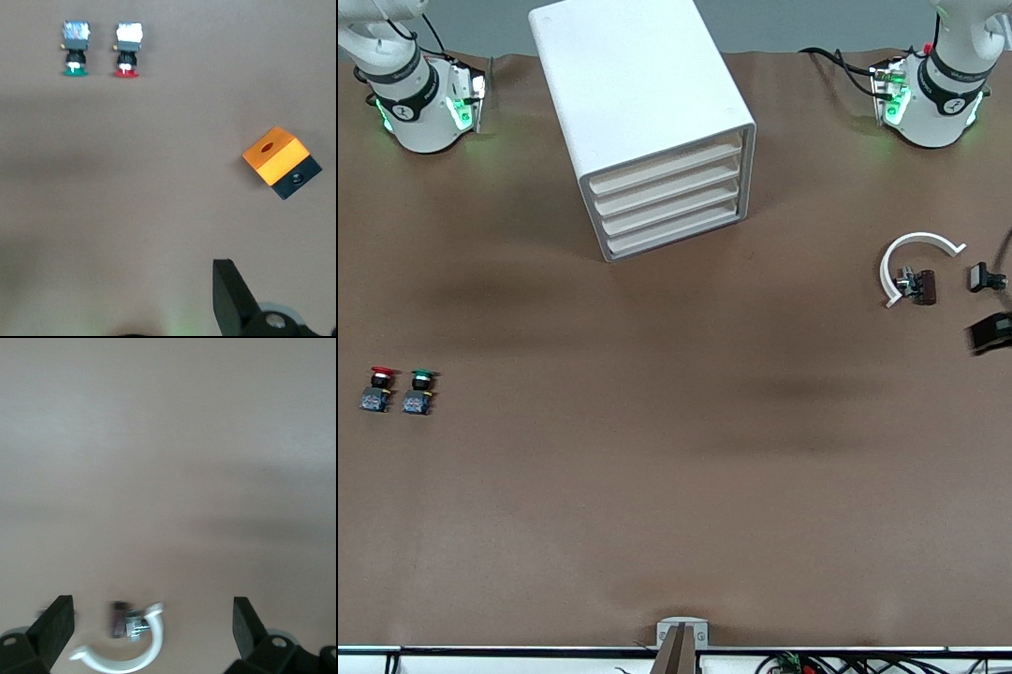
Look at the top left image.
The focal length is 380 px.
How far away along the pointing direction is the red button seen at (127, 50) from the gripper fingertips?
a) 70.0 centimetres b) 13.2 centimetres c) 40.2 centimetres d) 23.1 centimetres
c)

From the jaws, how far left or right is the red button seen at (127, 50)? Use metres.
Right by 0.015 metres

